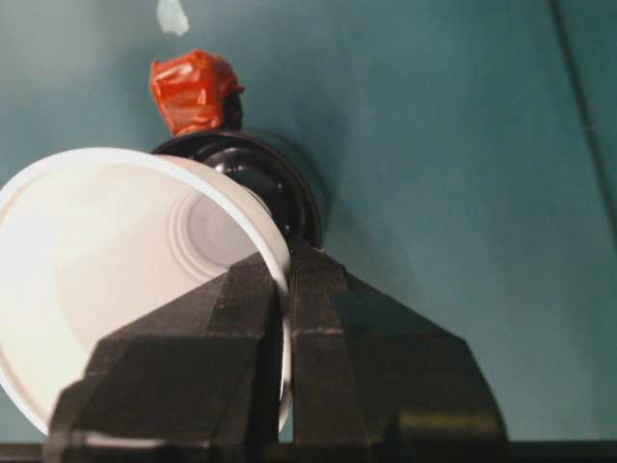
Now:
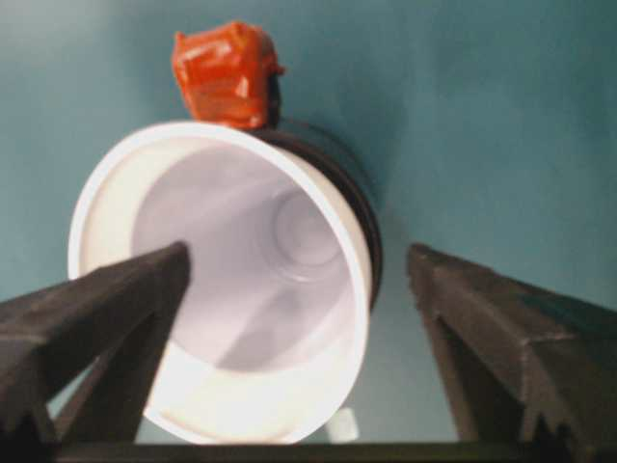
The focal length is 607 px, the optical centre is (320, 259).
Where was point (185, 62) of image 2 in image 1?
[158, 81]
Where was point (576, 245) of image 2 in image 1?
[496, 230]
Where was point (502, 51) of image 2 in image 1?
[425, 69]
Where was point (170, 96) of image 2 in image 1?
[157, 112]
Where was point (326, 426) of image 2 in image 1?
hidden
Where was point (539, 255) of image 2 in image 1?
[466, 238]
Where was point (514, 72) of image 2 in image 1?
[436, 86]
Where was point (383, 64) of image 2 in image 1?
[328, 82]
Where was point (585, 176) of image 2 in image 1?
[500, 170]
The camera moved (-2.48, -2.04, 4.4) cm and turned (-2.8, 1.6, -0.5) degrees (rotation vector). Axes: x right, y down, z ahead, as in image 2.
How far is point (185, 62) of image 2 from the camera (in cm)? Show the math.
In image 1: (158, 81)
Lens distortion: small
With the camera's turn undone = (158, 81) rotated by (2.8, -1.6, 0.5) degrees = (139, 45)
Shift in x = 139 − 185 = -46 px
Pixels from centre = 139 − 320 = -181 px
Depth = (focal length × move right − pixels from centre × move ahead) ÷ shift = (607 × (-2.48) − (-181) × 4.4) ÷ (-46) = (-1505.36 − (-796.4)) ÷ (-46) = -708.96 ÷ (-46) = 15.4 cm
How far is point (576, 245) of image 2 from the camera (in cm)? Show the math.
In image 1: (496, 230)
Lens distortion: small
With the camera's turn undone = (496, 230) rotated by (2.8, -1.6, 0.5) degrees = (479, 202)
Shift in x = 479 − 576 = -97 px
Pixels from centre = 479 − 320 = 159 px
Depth = (focal length × move right − pixels from centre × move ahead) ÷ shift = (607 × (-2.48) − 159 × 4.4) ÷ (-97) = (-1505.36 − 699.6) ÷ (-97) = -2204.96 ÷ (-97) = 22.7 cm
